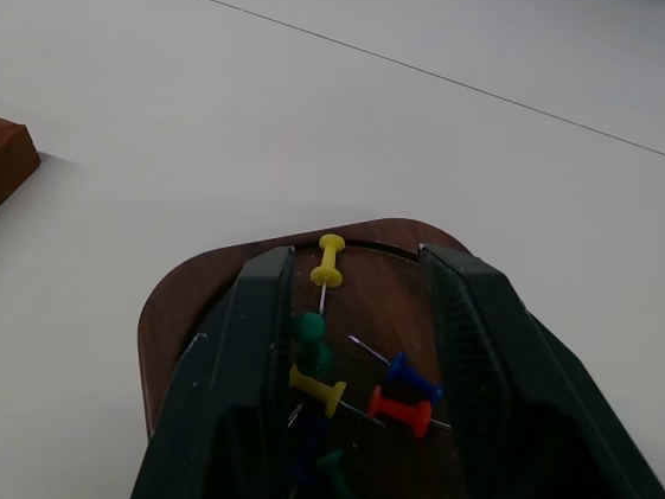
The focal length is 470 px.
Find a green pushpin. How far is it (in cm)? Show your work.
Location: (314, 356)
Endpoints: (307, 312), (317, 377)
Size in the image = sqrt((317 - 307)^2 + (377 - 312)^2) = 66 px
Real size ≈ 1.5 cm
Depth = focal length * real size / size in the image = 470 * 1.5 / 66 = 10.7 cm
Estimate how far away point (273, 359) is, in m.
0.064
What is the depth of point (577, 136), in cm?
20.0
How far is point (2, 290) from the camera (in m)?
0.119
